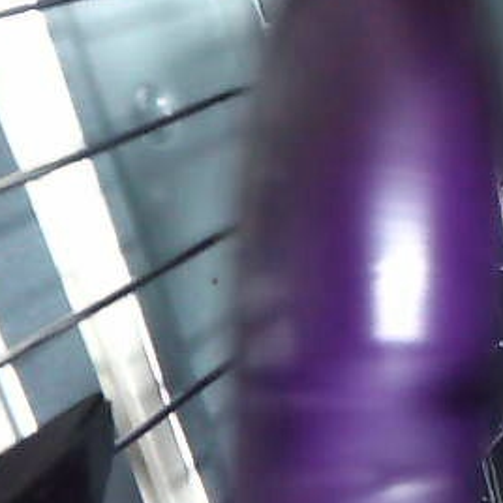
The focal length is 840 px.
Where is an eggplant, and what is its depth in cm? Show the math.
Location: (370, 244)
Edge pixels: (238, 291), (496, 297)
Size in pixels = sqrt((496 - 238)^2 + (297 - 291)^2) = 258 px
Actual size ≈ 3.7 cm
Depth = focal length * actual size / size in pixels = 840 * 3.7 / 258 = 12.0 cm
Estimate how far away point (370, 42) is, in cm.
11.3
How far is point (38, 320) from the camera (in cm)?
20.7
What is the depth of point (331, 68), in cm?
11.5
